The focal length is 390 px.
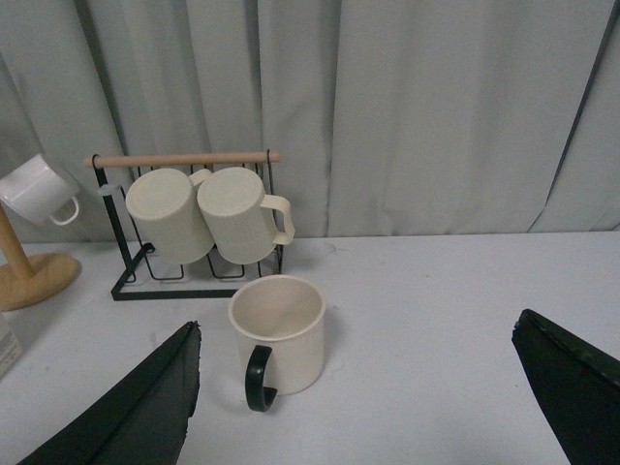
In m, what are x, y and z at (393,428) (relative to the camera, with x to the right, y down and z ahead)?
(0.077, 0.178, 0.356)

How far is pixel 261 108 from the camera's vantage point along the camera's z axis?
0.514 metres

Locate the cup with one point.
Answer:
[279, 332]

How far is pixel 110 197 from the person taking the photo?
482mm

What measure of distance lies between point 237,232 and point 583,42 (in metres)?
0.479

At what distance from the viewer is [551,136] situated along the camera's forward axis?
0.538m

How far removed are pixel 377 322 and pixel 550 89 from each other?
380 millimetres

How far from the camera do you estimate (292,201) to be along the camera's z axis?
0.600 metres

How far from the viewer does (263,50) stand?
1.518 ft

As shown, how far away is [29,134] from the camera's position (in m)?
0.524

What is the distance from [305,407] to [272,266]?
240 millimetres

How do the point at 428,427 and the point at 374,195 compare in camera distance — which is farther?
the point at 374,195

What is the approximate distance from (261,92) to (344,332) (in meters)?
0.323

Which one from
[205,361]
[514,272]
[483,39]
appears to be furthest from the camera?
[514,272]

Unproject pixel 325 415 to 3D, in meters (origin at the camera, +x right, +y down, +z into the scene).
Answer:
(0.015, 0.171, 0.369)

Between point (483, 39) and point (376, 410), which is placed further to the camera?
point (483, 39)

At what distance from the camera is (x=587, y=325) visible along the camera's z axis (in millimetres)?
468

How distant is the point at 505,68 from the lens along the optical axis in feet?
1.601
